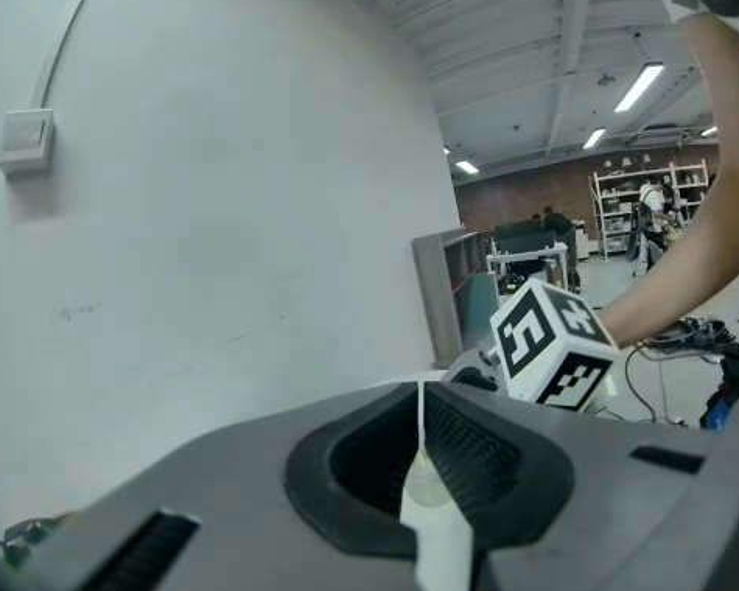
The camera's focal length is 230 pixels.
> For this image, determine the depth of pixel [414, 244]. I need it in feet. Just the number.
3.4
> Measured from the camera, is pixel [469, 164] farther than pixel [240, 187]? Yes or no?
yes
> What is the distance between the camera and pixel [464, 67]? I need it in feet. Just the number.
4.9
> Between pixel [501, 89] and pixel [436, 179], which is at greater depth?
pixel [501, 89]
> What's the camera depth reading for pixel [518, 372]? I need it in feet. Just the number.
0.5
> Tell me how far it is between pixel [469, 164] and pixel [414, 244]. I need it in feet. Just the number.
13.7
